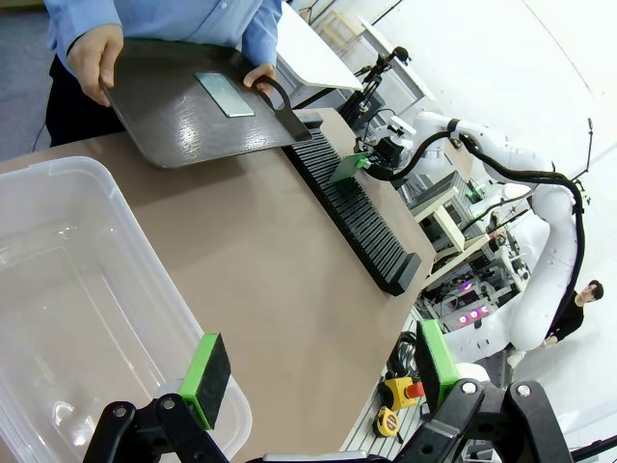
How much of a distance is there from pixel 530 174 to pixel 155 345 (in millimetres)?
803

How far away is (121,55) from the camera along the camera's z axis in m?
0.447

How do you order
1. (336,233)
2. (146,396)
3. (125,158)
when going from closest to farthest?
(146,396) < (125,158) < (336,233)

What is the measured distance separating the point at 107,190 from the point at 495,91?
13.186ft

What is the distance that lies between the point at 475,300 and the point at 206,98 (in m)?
2.881

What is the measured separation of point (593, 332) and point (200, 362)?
397.4 centimetres

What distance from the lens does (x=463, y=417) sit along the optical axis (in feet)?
0.266

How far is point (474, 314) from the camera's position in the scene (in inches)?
109.34

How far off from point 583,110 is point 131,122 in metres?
4.347

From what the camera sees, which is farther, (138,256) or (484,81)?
(484,81)

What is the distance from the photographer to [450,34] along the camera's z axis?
125.99 inches

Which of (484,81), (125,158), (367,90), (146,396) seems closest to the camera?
(146,396)

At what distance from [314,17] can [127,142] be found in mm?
3780

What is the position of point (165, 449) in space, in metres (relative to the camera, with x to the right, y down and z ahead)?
(-0.045, 0.067, 0.090)

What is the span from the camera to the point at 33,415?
230mm

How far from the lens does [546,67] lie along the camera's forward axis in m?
2.904

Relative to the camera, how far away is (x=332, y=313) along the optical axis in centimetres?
61.6

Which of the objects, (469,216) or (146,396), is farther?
(469,216)

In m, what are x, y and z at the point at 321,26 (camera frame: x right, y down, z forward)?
(0.151, -2.405, 3.510)

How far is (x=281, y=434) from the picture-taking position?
419mm

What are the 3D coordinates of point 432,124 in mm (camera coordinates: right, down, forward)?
(333, -300, 867)

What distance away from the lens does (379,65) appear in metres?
2.093

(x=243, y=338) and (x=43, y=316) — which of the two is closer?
(x=43, y=316)
